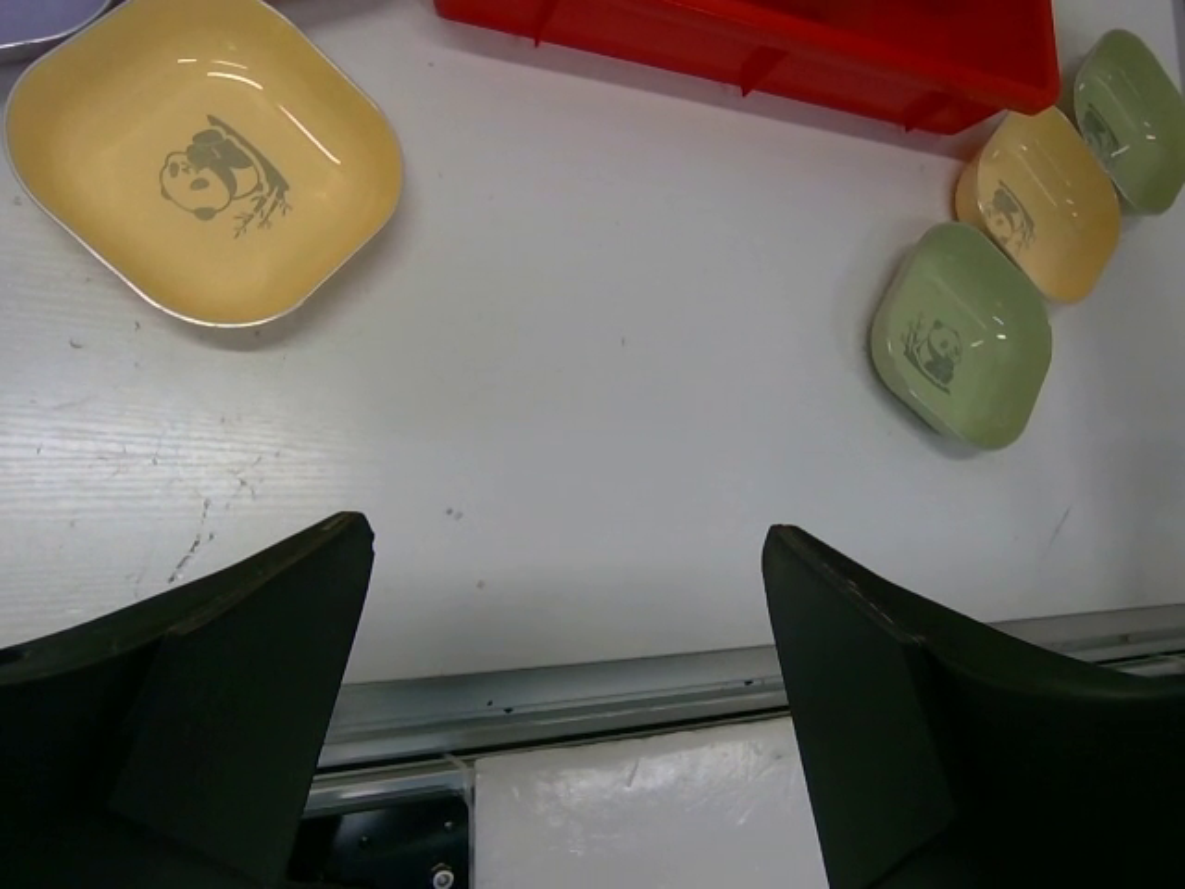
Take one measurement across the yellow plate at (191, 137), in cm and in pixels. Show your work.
Real size ≈ 13.9 cm
Opposite edges: (97, 254), (309, 42)
Size in the image = √((309 - 97)² + (254 - 42)²) = 300 px
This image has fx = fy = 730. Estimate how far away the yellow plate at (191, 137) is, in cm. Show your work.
Distance from the camera = focal length × real size / size in the image = 730 × 13.9 / 300 = 33.8 cm
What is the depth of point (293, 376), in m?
0.36
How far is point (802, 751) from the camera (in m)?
0.12
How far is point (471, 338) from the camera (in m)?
0.40
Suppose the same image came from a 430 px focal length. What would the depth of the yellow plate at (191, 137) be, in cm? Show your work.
Distance from the camera = focal length × real size / size in the image = 430 × 13.9 / 300 = 19.9 cm
